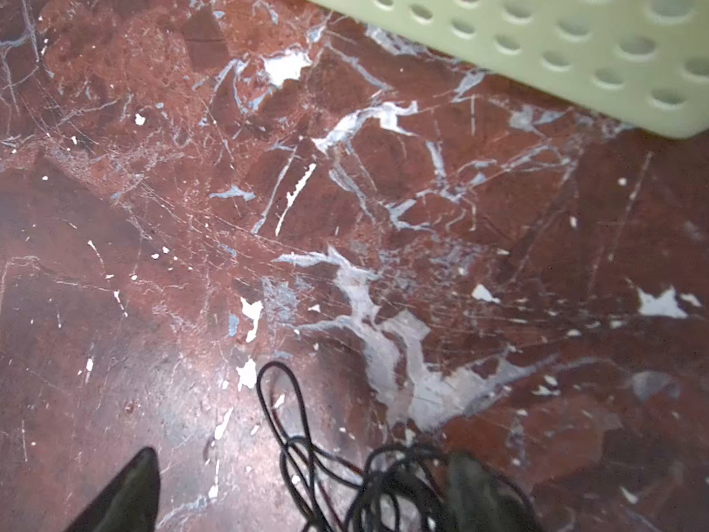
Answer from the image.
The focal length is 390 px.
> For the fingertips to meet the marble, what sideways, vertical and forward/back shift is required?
Left by 11.4 centimetres / up by 0.9 centimetres / forward by 12.5 centimetres.
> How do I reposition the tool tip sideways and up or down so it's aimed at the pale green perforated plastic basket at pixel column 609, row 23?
Right by 7.7 centimetres / up by 9.0 centimetres.
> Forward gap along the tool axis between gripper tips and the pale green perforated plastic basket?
4.4 centimetres.
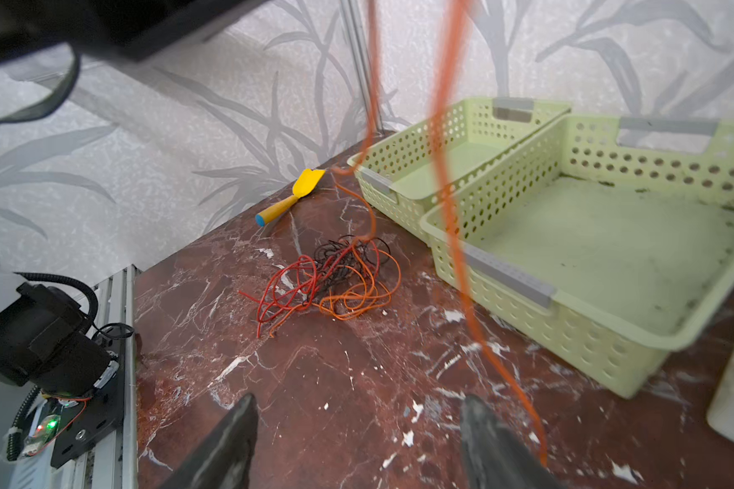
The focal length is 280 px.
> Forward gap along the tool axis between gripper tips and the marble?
13.5 centimetres.
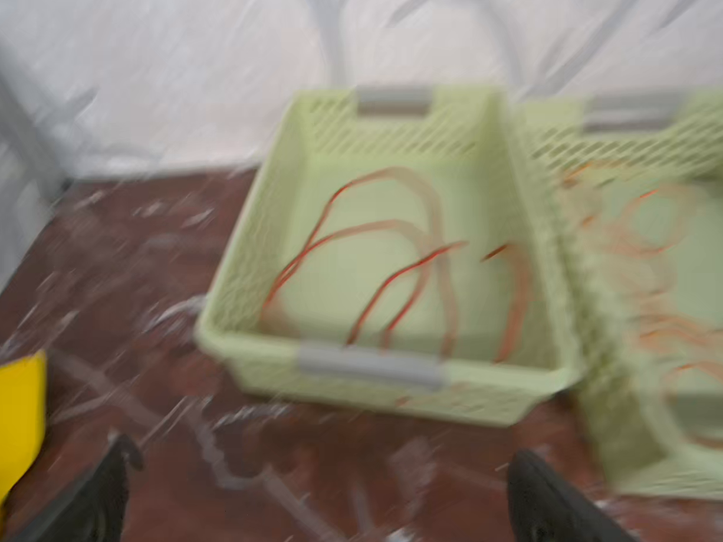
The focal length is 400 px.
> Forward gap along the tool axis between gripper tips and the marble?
9.4 centimetres.
